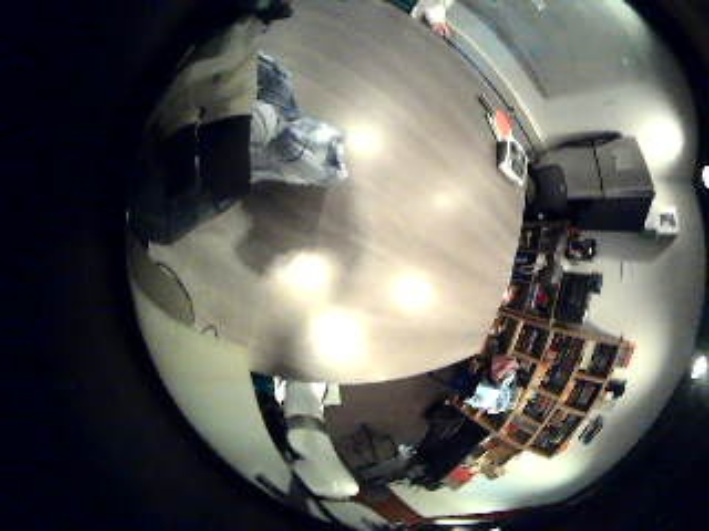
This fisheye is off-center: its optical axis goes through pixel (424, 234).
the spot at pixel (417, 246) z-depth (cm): 37.0
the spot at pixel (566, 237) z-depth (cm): 161.7
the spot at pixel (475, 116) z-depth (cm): 49.9
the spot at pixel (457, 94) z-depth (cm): 45.0
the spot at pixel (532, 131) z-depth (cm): 153.2
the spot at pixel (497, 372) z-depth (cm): 104.1
